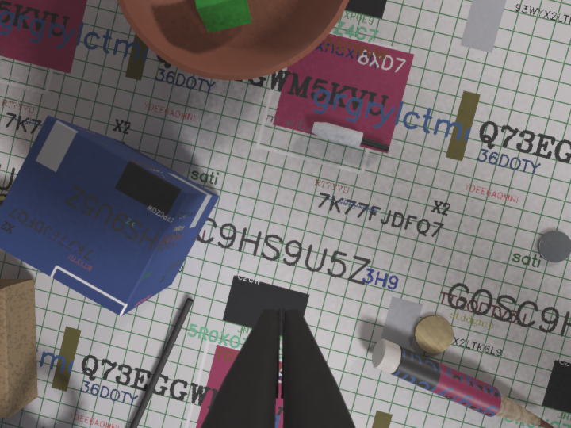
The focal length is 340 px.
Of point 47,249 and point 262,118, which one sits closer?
point 47,249

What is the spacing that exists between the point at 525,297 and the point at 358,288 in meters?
0.105

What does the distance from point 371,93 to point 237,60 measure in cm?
8.6

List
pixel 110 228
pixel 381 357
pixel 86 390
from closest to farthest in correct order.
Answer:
1. pixel 110 228
2. pixel 381 357
3. pixel 86 390

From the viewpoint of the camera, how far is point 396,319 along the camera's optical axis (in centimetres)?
22.1

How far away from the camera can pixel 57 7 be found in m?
0.222

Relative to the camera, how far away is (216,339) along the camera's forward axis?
225 millimetres

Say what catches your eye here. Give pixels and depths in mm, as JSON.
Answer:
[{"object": "box", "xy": [101, 216], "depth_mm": 158}, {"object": "marker", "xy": [449, 383], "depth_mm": 203}, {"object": "coin", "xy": [433, 334], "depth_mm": 218}, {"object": "plug", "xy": [345, 135], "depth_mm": 209}]

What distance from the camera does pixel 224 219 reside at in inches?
8.75

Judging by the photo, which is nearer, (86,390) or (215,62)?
(215,62)

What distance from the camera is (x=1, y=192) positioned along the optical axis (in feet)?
0.744

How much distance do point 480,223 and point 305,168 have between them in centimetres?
11.7

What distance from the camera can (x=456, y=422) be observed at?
0.221 metres

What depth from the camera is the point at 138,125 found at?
222 mm

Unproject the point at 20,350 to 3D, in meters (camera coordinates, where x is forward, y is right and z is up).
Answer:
(0.215, -0.166, -0.086)

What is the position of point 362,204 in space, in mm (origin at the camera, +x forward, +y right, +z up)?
(219, 49, 6)

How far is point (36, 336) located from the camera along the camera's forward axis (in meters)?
0.229

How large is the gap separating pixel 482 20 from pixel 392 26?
0.056 metres
